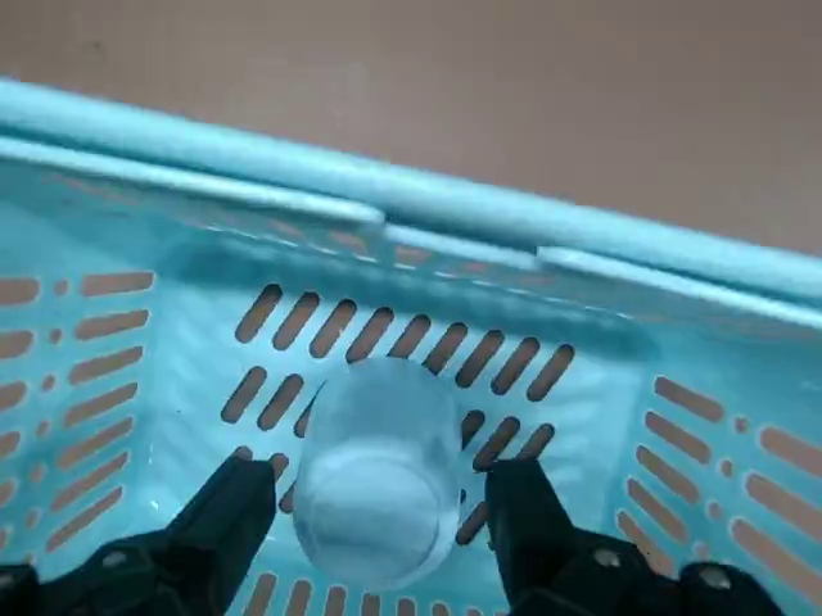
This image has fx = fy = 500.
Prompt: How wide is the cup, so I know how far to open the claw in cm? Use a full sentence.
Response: The real width of the cup is roughly 5.7 cm.

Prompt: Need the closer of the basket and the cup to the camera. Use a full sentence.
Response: Comparing how far the basket and the cup are from the camera, the nearer is the basket.

